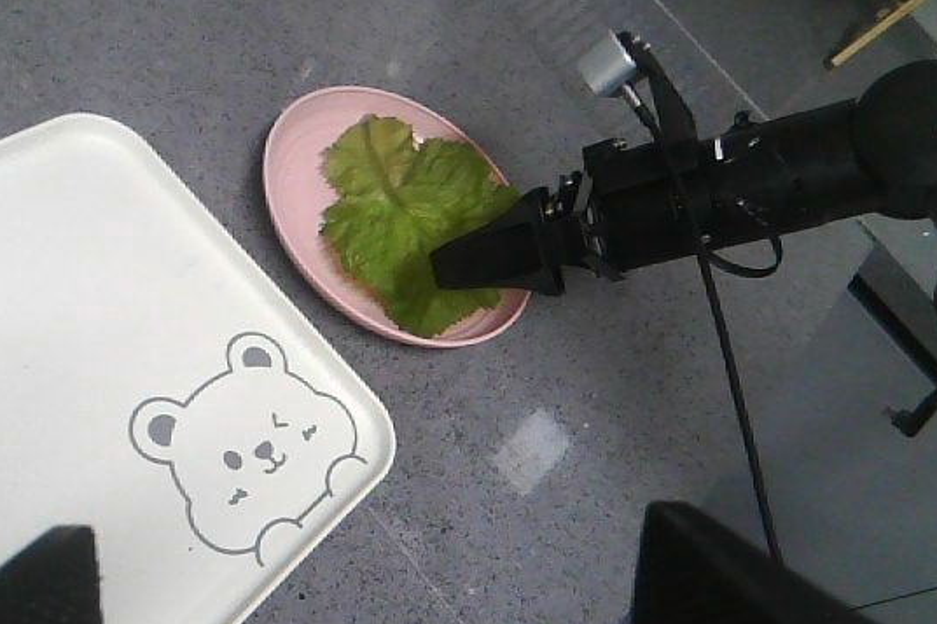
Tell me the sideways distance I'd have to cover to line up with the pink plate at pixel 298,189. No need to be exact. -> 3 cm left
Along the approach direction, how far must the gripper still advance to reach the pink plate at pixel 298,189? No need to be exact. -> Around 44 cm
